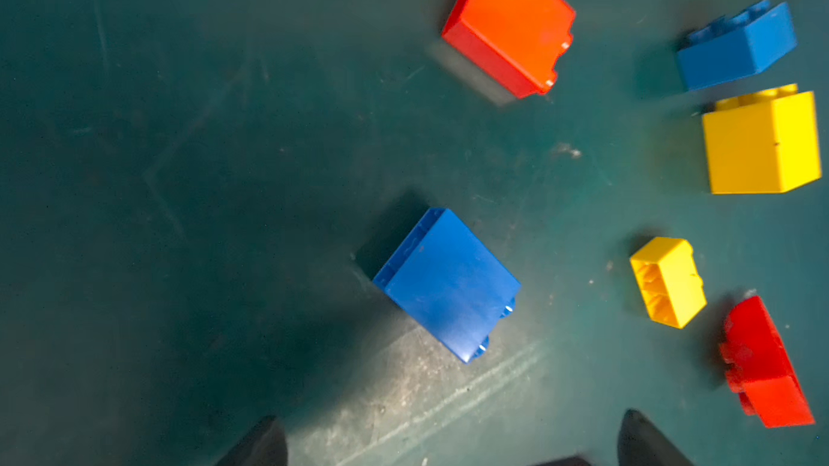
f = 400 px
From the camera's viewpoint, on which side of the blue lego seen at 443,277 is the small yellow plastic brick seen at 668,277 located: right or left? Right.
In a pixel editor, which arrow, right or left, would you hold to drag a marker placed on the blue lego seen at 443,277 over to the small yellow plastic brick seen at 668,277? Right.
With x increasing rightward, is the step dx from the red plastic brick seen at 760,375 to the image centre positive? No.
